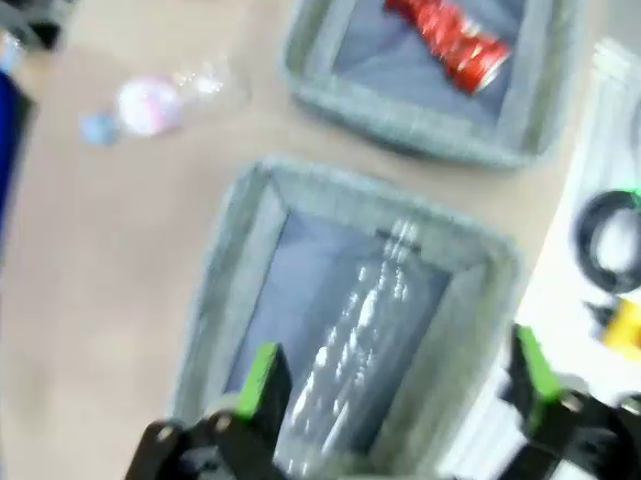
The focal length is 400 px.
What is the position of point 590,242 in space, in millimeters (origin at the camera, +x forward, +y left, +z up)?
(450, -363, -3)

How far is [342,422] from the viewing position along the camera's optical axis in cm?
36.4

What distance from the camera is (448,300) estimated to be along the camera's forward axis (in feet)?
1.139

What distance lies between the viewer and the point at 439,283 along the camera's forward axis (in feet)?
1.144

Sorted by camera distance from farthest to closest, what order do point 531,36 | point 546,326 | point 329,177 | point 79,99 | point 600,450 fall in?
1. point 546,326
2. point 79,99
3. point 531,36
4. point 329,177
5. point 600,450

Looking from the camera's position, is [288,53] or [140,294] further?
[140,294]

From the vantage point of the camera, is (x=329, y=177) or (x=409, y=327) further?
(x=409, y=327)

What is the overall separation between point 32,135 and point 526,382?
1.764ft

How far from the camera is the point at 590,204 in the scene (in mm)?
448

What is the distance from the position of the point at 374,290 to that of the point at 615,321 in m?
0.367

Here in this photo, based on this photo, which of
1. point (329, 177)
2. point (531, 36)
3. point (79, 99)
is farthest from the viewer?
point (79, 99)

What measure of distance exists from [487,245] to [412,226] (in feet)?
0.215

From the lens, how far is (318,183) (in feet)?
0.985

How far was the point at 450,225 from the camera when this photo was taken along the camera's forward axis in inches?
11.36

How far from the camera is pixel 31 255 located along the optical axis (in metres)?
0.402

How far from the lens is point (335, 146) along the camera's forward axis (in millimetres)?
357

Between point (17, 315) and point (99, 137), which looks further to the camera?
point (17, 315)

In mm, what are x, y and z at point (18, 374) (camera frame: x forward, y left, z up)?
(417, 420, -187)

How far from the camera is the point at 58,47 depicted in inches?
15.08

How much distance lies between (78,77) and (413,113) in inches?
14.90

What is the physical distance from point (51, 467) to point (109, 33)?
0.601m

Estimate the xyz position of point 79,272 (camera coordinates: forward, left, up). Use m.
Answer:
(0.394, 0.273, -0.038)

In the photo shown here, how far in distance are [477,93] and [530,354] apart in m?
0.293
